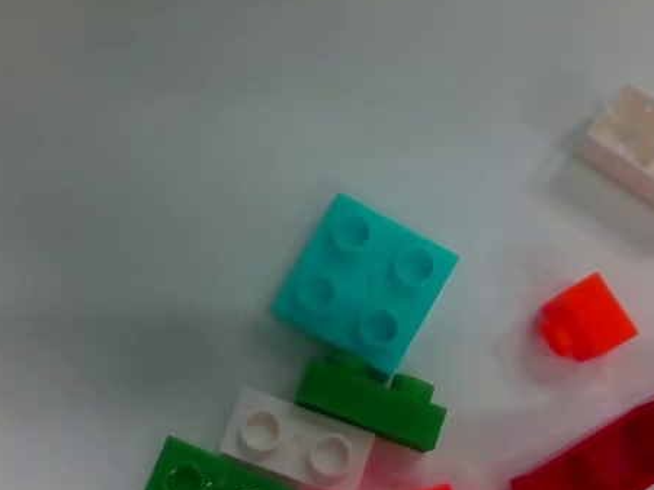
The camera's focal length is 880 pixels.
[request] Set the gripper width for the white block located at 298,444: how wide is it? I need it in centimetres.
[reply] 1.5 cm
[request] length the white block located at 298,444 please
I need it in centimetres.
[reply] 3.0 cm
